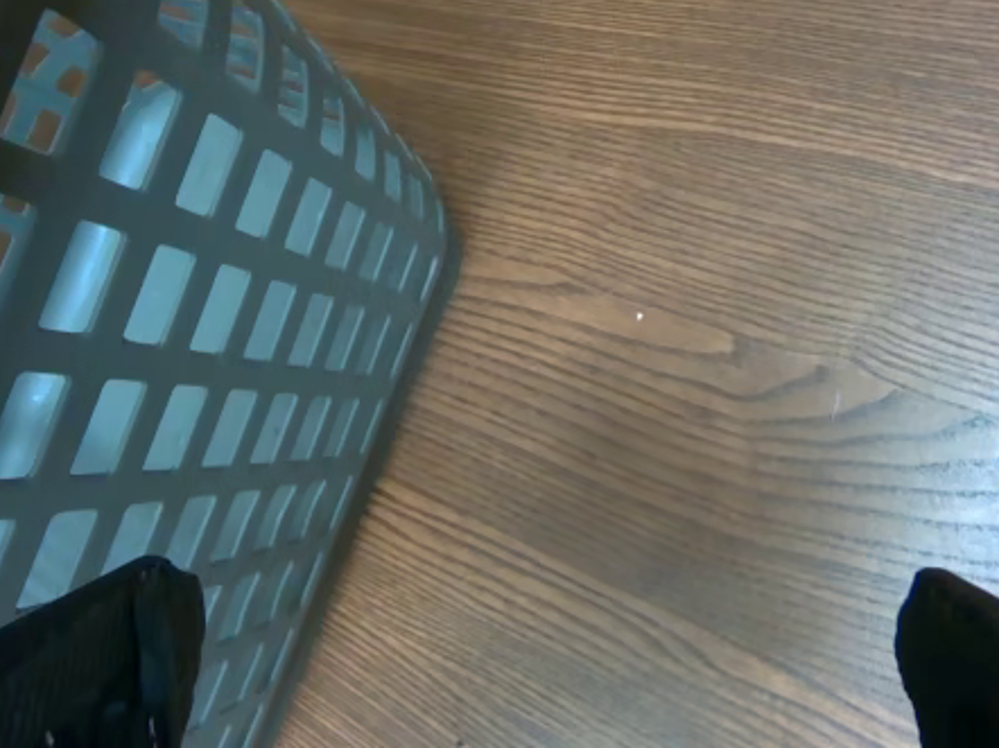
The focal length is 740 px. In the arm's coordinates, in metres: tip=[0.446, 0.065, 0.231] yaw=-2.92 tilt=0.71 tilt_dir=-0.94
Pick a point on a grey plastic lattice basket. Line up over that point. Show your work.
Grey plastic lattice basket: pixel (141, 254)
Spot straight below the gripper: (714, 516)
Offset right in the image ≈ -0.116 m
Offset up in the image ≈ 0.069 m
Image right, in the arm's axes = (cos(yaw), sin(yaw)) = (cos(-2.92), sin(-2.92)) = (-0.976, -0.220)
Image up, in the arm's axes = (-sin(yaw), cos(yaw)) = (0.220, -0.976)
Move = offset right × image right + offset up × image up = -0.116 × (-0.976, -0.220) + 0.069 × (0.220, -0.976) = (0.128, -0.042) m
Target = tip + move = (0.446, 0.065) + (0.128, -0.042) = (0.574, 0.023) m
Distance to move = √(0.128² + (-0.042)²) = 0.135 m
Lined up before moving (within 0.02 m)? 0.135 ≥ 0.02, so no
